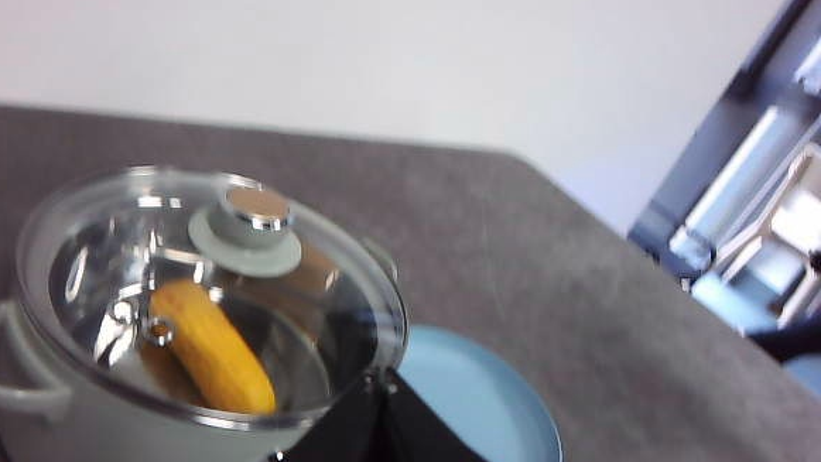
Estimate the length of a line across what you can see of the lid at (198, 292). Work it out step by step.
Physical size ≈ 23.7 cm
Opposite edges: (19, 245), (402, 347)
Size in the image = sqrt((402 - 19)^2 + (347 - 245)^2) = 396 px
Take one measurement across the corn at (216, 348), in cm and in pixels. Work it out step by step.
Physical size ≈ 4.1 cm
Opposite edges: (186, 369), (239, 333)
Size in the image = sqrt((239 - 186)^2 + (369 - 333)^2) = 64 px
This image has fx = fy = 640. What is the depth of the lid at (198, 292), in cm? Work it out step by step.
Distance = focal length * physical size / size in the image = 640 * 23.7 / 396 = 38.3 cm
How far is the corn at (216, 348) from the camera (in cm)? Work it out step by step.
Distance = focal length * physical size / size in the image = 640 * 4.1 / 64 = 41.0 cm
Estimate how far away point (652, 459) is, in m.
0.646
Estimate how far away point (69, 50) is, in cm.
76.1
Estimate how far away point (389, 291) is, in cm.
47.1
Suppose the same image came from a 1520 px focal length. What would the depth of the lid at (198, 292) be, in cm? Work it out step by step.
Distance = focal length * physical size / size in the image = 1520 * 23.7 / 396 = 91.0 cm
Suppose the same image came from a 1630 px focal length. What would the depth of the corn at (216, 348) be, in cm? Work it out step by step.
Distance = focal length * physical size / size in the image = 1630 * 4.1 / 64 = 104.4 cm
